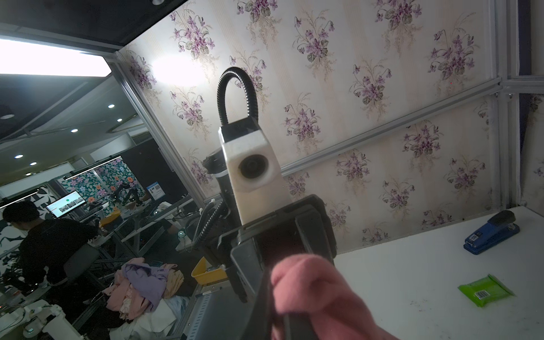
From the viewpoint of this photo, the spot at pixel (319, 176) is 28.1 in away.
The estimated distance from the spot at pixel (137, 53) to the spot at pixel (494, 209) is 51.7 in.
Seen from the camera, the spot at pixel (323, 15) lies at a depth of 20.8 in.
A straight line from the spot at pixel (323, 15) to the spot at pixel (475, 298) would be 30.9 in long.
From where the picture was taken, the spot at pixel (170, 46) is about 23.0 in away.
From where the picture was taken, the spot at pixel (292, 300) is about 2.7 in away.
The z-distance from the camera to the spot at pixel (475, 298) is 18.4 in.
